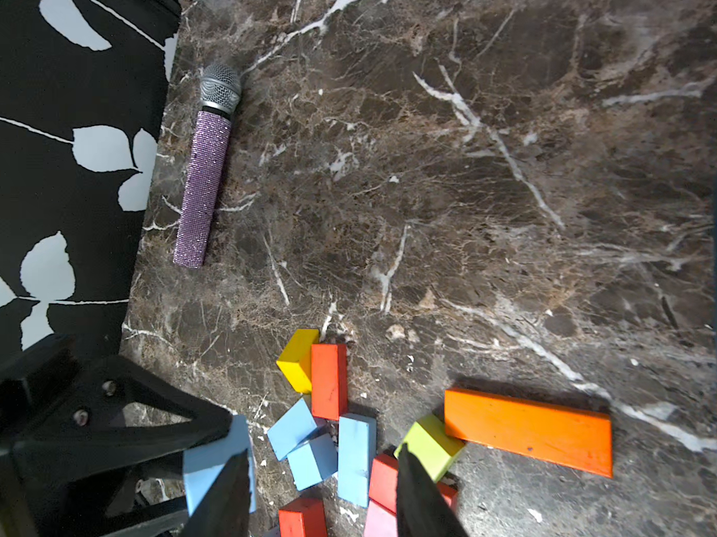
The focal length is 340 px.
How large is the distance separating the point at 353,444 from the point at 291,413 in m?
0.070

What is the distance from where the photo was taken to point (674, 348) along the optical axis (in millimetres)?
205

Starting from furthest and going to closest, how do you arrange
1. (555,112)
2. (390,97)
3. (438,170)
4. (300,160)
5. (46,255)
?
(46,255), (300,160), (390,97), (438,170), (555,112)

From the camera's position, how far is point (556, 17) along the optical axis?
25.4cm

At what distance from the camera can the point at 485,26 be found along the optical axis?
0.914 feet

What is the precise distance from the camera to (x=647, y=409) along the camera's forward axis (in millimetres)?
208

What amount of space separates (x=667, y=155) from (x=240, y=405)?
0.402 meters

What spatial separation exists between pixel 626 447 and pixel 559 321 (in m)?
0.070

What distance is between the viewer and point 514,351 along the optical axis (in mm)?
243

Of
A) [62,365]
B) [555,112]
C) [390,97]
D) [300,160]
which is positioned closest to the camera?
[62,365]

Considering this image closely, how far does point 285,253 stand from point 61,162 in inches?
16.66

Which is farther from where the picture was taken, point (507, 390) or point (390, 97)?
point (390, 97)

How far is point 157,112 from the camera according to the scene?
1.921 feet

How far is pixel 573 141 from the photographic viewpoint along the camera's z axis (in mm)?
240

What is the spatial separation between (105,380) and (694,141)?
33.4cm

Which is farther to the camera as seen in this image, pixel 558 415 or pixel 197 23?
pixel 197 23

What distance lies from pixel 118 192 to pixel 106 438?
55.8 cm

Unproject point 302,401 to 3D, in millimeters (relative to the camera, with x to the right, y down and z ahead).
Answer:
(-54, 115, 313)

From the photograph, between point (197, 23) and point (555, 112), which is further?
point (197, 23)

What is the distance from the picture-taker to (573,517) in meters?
0.218

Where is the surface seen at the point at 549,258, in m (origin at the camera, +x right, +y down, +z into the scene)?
(0.121, -0.005, 0.240)

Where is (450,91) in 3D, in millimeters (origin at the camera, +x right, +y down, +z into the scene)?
(71, -131, 287)

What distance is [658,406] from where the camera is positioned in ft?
0.675
